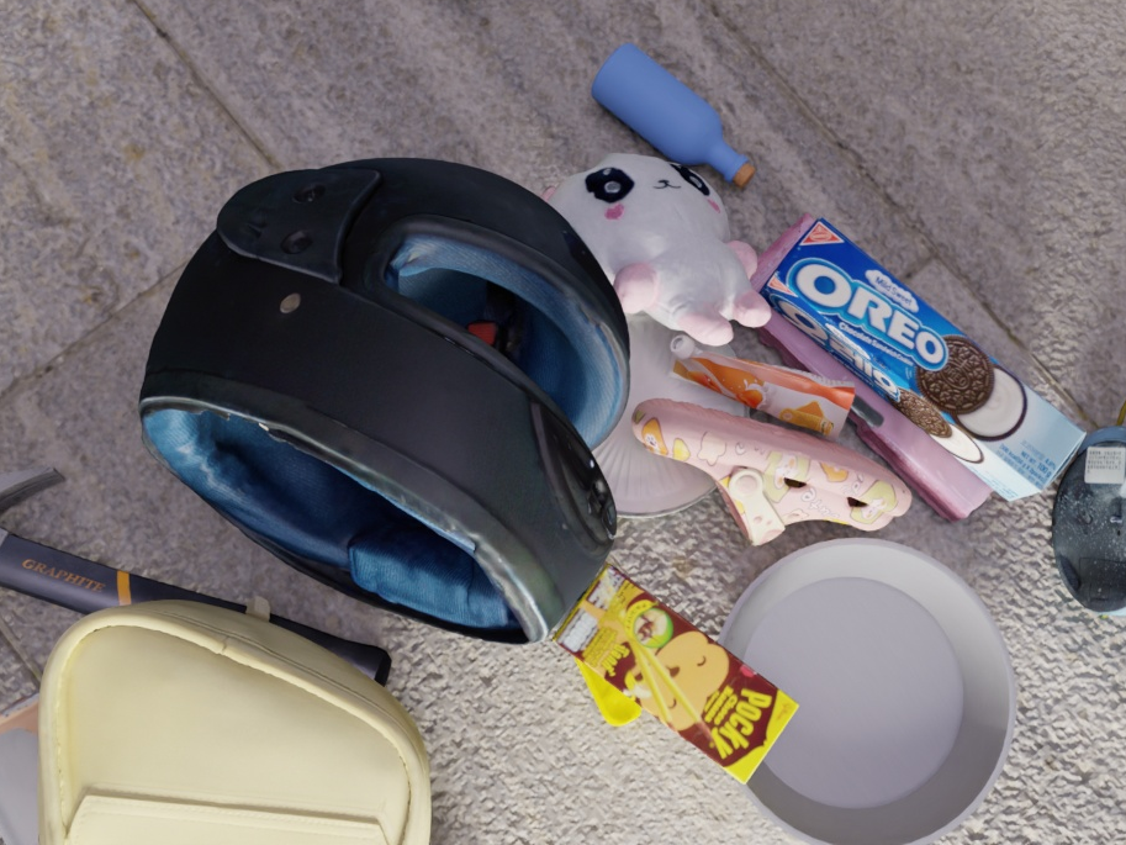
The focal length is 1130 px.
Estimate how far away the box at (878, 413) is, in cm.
80.2
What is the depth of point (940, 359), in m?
0.726
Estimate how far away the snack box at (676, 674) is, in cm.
71.0
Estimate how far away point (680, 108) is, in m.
0.795
